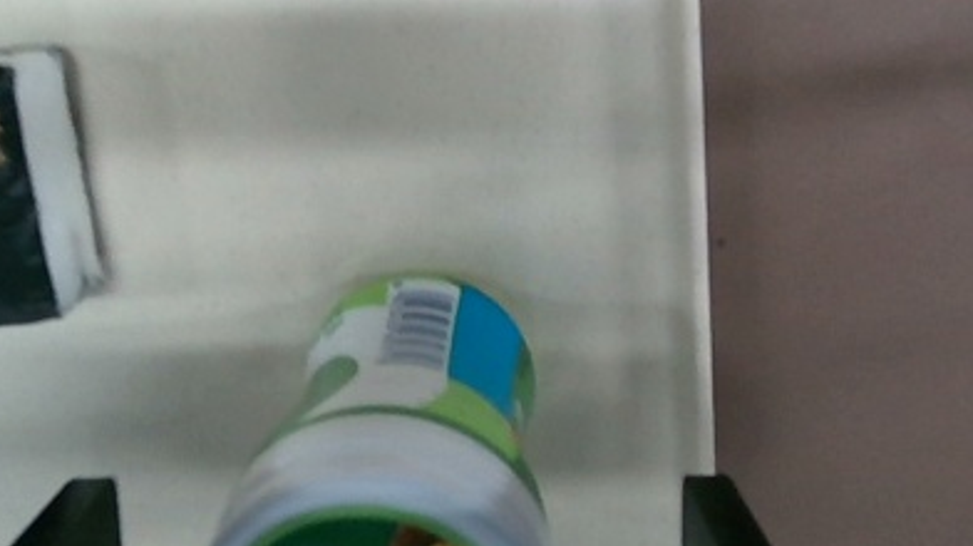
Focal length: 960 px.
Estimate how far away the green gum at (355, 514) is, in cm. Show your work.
Real size ≈ 4.9 cm
Endpoints: (222, 514), (544, 514)
Size in pixels = 544 - 222 = 322 px
Distance = focal length · real size / size in pixels = 960 · 4.9 / 322 = 14.6 cm
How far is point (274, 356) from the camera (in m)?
0.22
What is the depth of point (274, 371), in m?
0.22
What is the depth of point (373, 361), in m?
0.17
